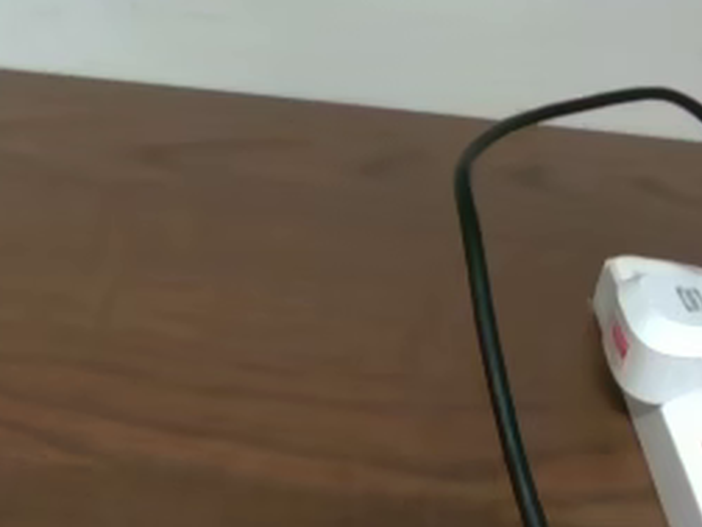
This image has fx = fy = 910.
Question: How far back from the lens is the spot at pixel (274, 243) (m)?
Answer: approximately 0.458 metres

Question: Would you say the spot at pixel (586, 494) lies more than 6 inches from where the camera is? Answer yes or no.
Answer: yes

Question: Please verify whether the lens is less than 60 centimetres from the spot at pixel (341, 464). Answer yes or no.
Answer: yes

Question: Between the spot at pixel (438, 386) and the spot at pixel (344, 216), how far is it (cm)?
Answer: approximately 13.8 centimetres

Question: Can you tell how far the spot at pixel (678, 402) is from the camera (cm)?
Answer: approximately 34.2 centimetres

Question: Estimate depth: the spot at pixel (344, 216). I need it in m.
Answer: approximately 0.485 metres

